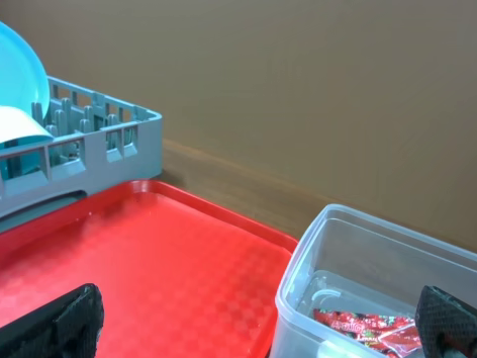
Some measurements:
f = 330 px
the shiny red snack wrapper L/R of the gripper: Right
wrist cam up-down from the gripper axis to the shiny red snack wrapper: Down by 0.20 m
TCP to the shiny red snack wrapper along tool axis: 0.16 m
